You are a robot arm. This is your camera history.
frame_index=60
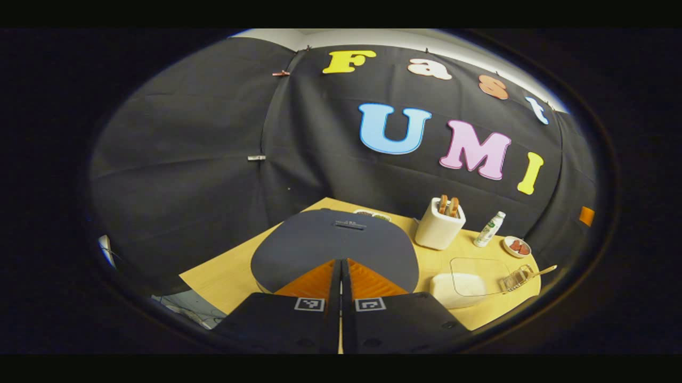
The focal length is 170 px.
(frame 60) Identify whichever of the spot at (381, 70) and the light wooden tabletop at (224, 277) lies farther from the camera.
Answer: The spot at (381, 70).
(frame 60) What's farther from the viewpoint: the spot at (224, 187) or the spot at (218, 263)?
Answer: The spot at (224, 187).
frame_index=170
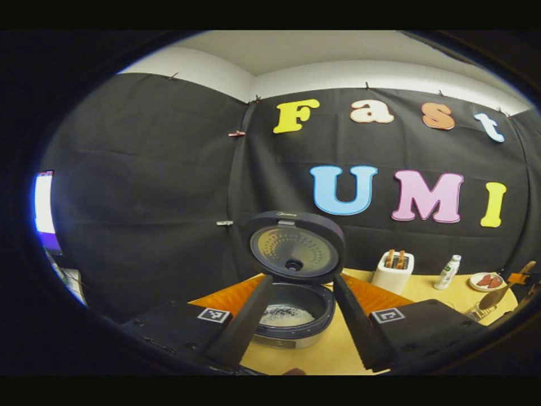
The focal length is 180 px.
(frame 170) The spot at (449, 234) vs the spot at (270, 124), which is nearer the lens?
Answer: The spot at (449, 234).
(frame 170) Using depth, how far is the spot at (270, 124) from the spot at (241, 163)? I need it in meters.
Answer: 0.348m.
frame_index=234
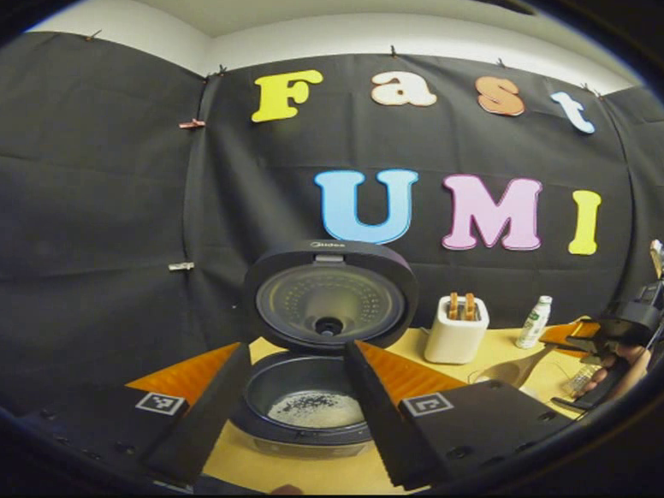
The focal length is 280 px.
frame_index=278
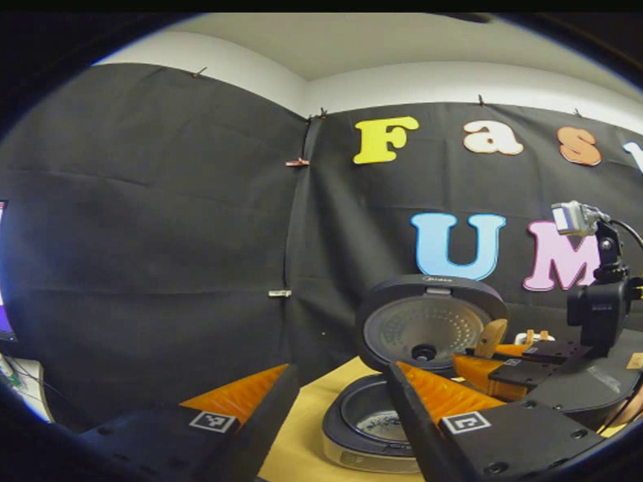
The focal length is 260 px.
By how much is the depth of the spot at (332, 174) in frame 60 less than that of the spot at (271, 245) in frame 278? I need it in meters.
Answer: 0.160m.
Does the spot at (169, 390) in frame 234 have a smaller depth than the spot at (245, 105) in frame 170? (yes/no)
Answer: Yes.
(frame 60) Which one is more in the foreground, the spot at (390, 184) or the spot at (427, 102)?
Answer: The spot at (427, 102).
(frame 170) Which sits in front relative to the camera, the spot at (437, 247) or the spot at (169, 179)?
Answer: The spot at (437, 247).
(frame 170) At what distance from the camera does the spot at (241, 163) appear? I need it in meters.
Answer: 1.188m.
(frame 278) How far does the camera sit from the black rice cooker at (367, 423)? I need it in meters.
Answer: 0.371m.
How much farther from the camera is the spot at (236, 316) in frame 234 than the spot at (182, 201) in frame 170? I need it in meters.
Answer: 0.162m.
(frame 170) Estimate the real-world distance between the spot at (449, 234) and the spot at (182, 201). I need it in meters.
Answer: 1.485m.
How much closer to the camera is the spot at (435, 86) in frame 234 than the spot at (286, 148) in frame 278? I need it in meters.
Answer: 0.396m.
